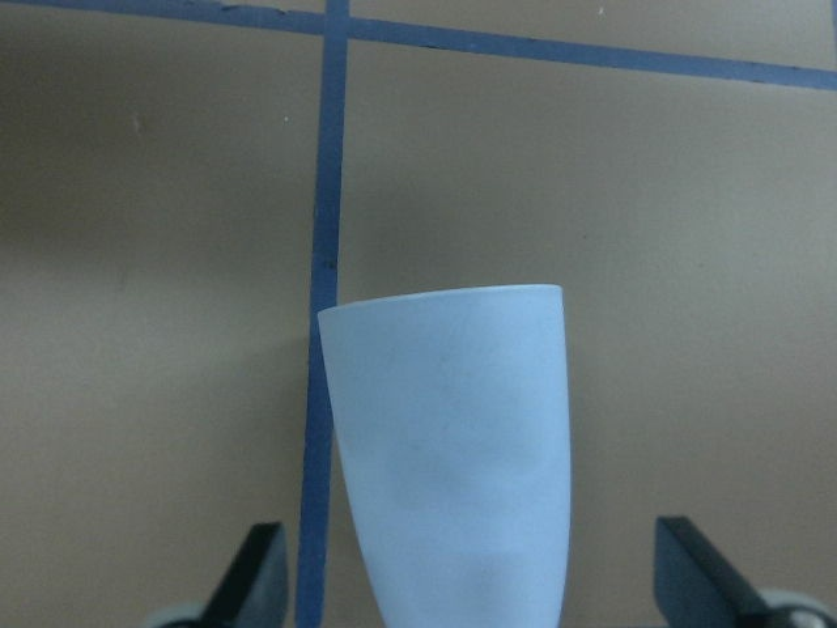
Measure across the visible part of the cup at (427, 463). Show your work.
Actual size ≈ 7.3 cm
Edges: (343, 469), (571, 453)
Apparent size = √((571 − 343)² + (469 − 453)²) = 229 px
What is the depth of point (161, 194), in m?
0.234
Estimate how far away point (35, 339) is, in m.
0.219
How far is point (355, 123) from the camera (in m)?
0.249
